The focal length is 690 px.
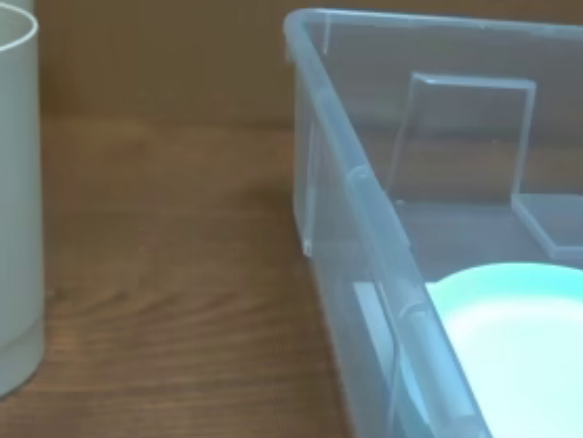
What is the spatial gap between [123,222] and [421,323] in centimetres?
30.7

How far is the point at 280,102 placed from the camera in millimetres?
610

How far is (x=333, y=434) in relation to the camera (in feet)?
1.045

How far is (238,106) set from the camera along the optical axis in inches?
23.93

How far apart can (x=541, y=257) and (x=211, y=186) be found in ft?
0.785

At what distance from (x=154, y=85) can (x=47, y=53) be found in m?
0.093

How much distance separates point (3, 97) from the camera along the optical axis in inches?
9.69

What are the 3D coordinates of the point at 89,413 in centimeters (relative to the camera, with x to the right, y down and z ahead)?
(-9.3, 9.0, 31.5)

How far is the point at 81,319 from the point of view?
1.217 ft

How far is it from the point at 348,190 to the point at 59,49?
408mm

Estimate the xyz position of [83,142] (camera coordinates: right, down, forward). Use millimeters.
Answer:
(-171, -63, 557)

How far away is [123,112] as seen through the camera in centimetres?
60.3

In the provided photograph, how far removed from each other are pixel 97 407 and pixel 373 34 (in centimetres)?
28.3

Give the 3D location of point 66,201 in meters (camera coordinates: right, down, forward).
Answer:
(-0.158, -0.013, 0.475)

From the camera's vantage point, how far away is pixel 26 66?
0.255 m

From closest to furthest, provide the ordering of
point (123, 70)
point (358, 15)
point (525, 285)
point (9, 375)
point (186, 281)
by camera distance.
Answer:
point (9, 375) < point (525, 285) < point (186, 281) < point (358, 15) < point (123, 70)

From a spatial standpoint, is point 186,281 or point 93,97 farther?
point 93,97

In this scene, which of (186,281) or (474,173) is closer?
(186,281)

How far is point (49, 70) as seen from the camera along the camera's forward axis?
57.8 centimetres

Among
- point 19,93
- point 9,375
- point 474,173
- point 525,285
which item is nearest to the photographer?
point 19,93

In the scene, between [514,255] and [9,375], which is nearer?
[9,375]

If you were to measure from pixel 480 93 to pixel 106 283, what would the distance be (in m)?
0.281

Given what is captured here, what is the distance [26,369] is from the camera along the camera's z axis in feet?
1.064
